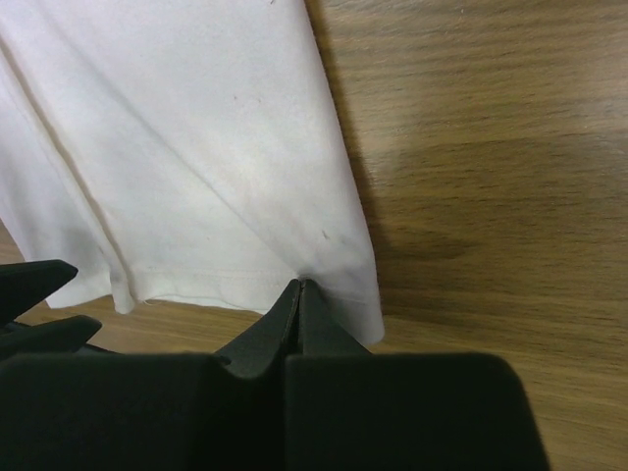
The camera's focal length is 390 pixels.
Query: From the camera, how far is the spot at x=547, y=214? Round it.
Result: Seen from the camera, the spot at x=547, y=214 lies at a depth of 4 in.
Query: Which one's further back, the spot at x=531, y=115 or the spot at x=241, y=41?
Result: Of the spot at x=531, y=115 and the spot at x=241, y=41, the more remote from the camera is the spot at x=241, y=41.
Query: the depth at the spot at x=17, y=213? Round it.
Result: The range from the camera to the spot at x=17, y=213 is 9 in.
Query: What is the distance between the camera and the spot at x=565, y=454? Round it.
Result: The distance between the lens and the spot at x=565, y=454 is 5 in.
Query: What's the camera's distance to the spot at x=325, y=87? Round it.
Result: In camera coordinates, the spot at x=325, y=87 has a depth of 4 in.
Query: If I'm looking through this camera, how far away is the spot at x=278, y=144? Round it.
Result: Seen from the camera, the spot at x=278, y=144 lies at a depth of 5 in.
